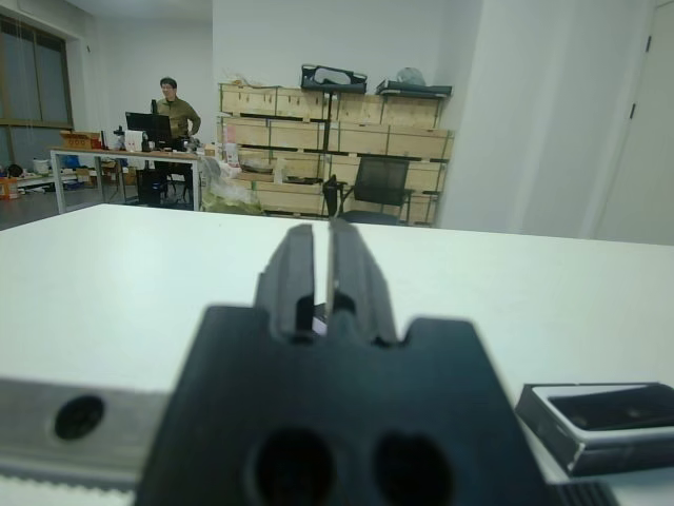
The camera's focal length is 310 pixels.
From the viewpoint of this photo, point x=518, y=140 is 237 cm away.
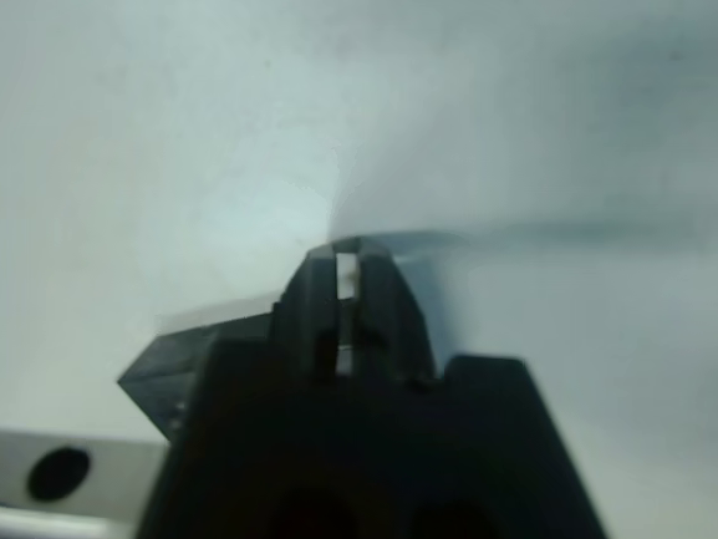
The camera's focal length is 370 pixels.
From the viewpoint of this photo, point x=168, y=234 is 13 cm away.
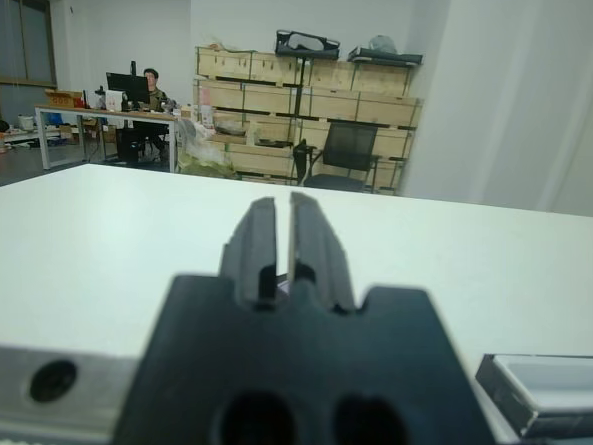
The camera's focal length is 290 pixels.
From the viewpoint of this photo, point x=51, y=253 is 31 cm away.
